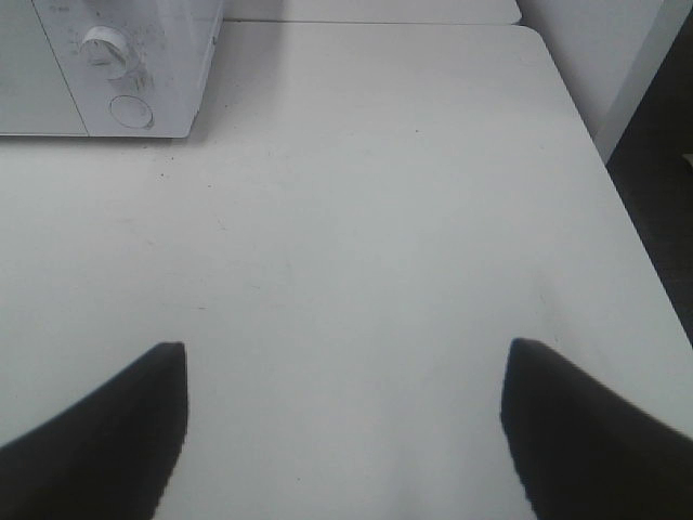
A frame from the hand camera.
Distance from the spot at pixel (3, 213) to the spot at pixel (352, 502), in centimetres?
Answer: They're about 37.5 centimetres apart.
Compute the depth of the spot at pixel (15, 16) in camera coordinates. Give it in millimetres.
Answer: It's about 418 millimetres away.
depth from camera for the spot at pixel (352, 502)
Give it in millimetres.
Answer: Estimated at 326 millimetres.
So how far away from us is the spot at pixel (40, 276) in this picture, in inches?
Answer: 16.8 inches.
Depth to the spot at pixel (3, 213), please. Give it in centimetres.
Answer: It's roughly 46.8 centimetres from the lens.
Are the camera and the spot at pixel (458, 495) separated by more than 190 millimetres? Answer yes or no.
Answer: Yes.
